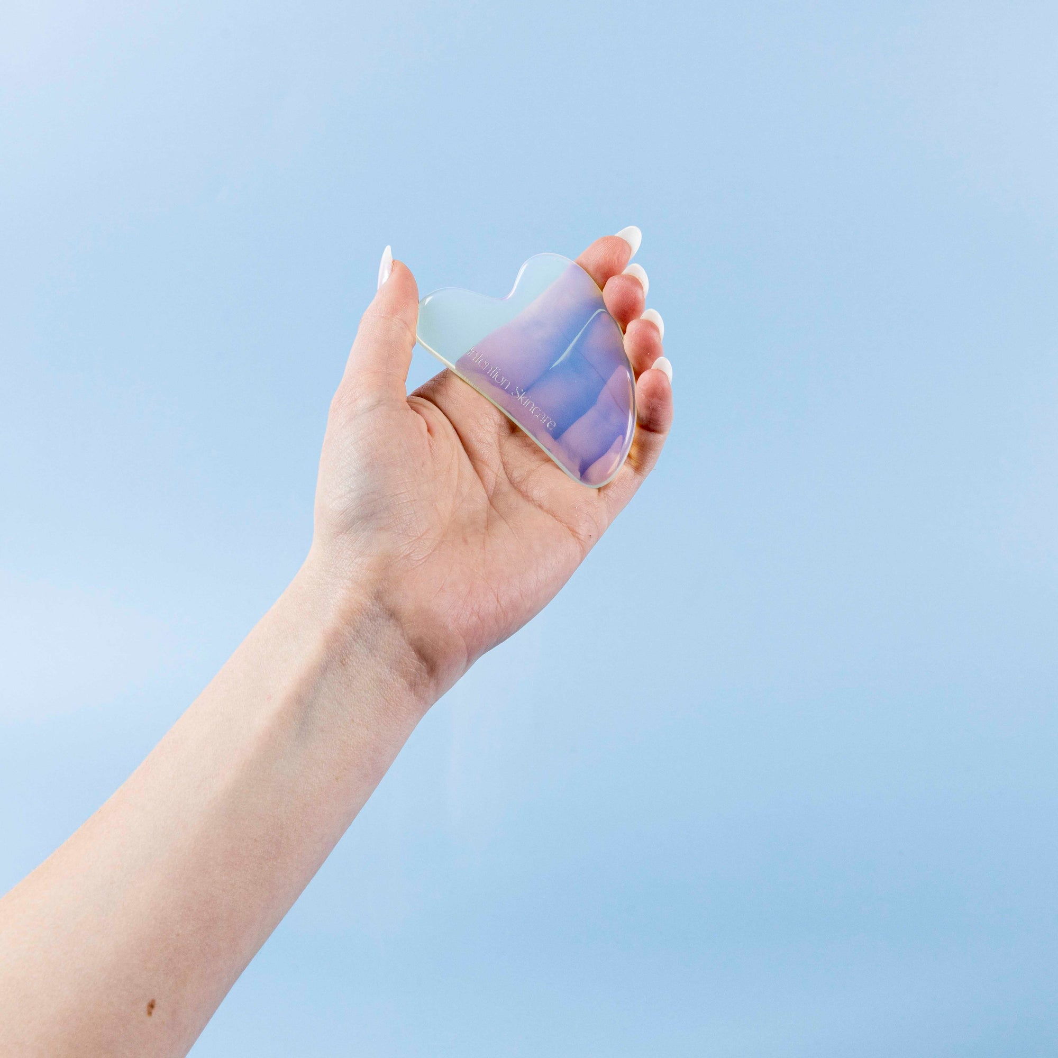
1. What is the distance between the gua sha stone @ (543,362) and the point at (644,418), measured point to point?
3.6 cm
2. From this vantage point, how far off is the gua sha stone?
32.0 cm
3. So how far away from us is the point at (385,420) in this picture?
26.9 cm
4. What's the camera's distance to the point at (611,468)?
32.0 cm
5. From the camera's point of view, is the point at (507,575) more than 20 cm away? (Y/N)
Y
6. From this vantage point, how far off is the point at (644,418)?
32.7 cm
